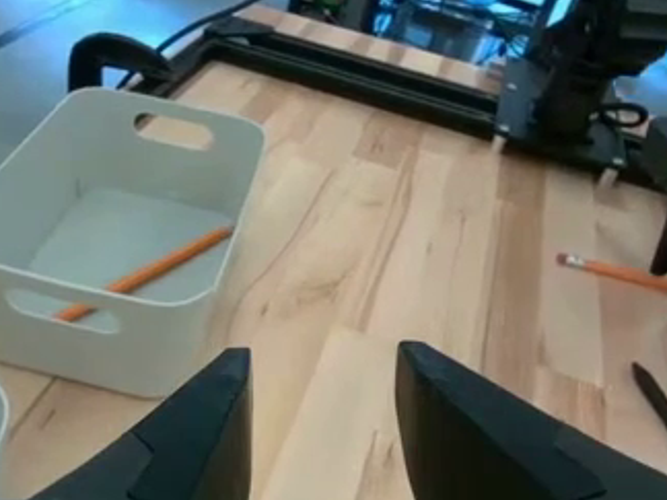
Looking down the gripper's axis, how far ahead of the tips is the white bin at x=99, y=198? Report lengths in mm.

~384 millimeters

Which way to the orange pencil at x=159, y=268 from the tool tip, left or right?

left

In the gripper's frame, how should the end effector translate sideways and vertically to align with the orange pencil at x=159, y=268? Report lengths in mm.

left 77 millimeters / down 102 millimeters

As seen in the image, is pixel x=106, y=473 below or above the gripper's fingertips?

below

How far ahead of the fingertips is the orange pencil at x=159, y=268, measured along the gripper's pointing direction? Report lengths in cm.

~31.5 centimeters

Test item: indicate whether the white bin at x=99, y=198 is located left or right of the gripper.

left

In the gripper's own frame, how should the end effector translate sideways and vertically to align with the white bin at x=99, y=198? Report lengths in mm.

left 130 millimeters / down 72 millimeters

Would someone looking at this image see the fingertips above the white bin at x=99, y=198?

no

